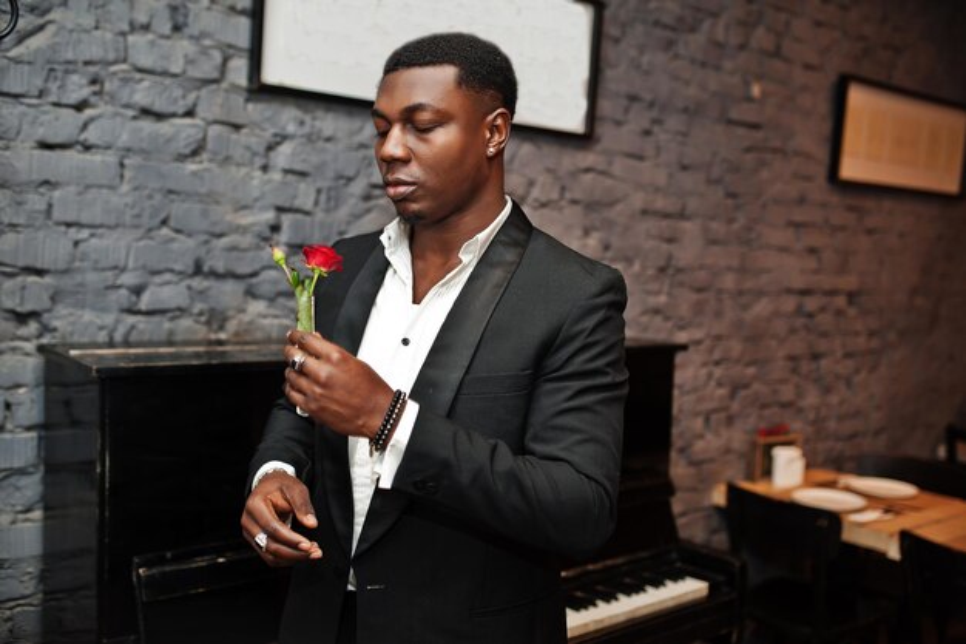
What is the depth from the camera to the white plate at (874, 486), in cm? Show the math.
Edge pixels: (838, 481), (919, 492)
Real size across the line of sight ~ 33.9 cm
Size in the image = sqrt((919 - 838)**2 + (492 - 481)**2) = 82 px
Focal length ~ 900 px
Depth = focal length * real size / size in the image = 900 * 33.9 / 82 = 372.1 cm
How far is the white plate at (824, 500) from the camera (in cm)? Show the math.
Edge pixels: (791, 492), (866, 506)
Real size across the line of sight ~ 29.5 cm
Size in the image = sqrt((866 - 791)**2 + (506 - 492)**2) = 76 px
Depth = focal length * real size / size in the image = 900 * 29.5 / 76 = 349.3 cm
